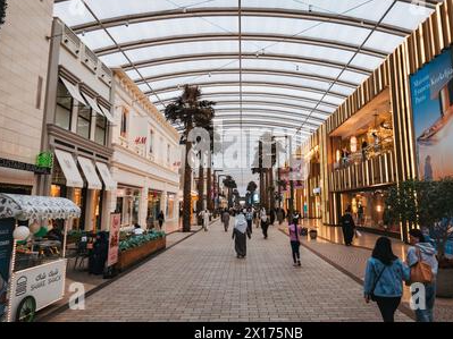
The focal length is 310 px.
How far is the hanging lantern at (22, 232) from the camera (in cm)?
530.5
